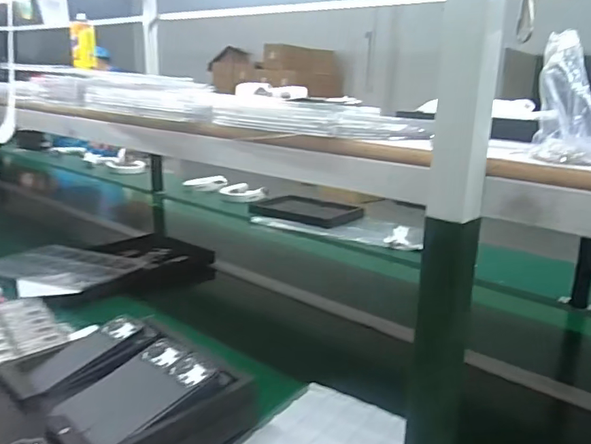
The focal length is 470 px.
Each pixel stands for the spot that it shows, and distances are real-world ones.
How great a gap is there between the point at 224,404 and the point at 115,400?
0.441 feet

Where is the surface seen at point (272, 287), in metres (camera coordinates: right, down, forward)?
(-0.057, 0.193, 1.423)

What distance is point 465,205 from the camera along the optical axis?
1.345 feet

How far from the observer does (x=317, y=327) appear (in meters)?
1.419

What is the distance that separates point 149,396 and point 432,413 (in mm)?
369

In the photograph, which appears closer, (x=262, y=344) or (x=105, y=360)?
(x=105, y=360)

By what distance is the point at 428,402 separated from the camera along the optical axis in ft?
1.530

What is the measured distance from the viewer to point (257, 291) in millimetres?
1483

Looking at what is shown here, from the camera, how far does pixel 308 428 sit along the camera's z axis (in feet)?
2.297

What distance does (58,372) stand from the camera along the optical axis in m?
0.740

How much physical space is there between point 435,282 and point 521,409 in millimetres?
1456

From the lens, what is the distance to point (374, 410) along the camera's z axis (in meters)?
0.732

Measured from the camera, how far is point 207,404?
653mm

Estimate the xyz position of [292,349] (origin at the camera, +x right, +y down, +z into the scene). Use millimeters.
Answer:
(2, 392, 1459)

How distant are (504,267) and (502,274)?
0.90 inches

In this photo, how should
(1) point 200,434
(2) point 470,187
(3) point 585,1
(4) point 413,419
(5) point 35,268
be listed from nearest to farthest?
(2) point 470,187
(4) point 413,419
(1) point 200,434
(3) point 585,1
(5) point 35,268

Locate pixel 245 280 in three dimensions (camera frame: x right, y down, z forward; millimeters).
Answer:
(-139, 178, 1483)

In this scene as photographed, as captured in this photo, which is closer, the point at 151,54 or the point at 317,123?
the point at 317,123

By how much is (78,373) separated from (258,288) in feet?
2.546

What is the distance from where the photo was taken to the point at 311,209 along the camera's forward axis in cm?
221.2

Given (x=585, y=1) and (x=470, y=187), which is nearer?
(x=470, y=187)

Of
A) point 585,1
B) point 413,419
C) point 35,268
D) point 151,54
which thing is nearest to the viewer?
point 413,419

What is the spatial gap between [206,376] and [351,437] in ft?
0.733
